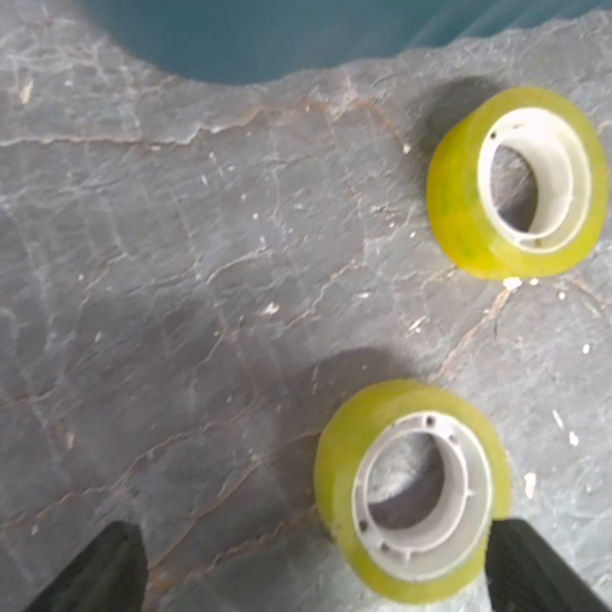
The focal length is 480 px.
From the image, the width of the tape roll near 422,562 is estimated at 4.5 centimeters.
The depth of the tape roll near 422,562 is 11.3 centimeters.
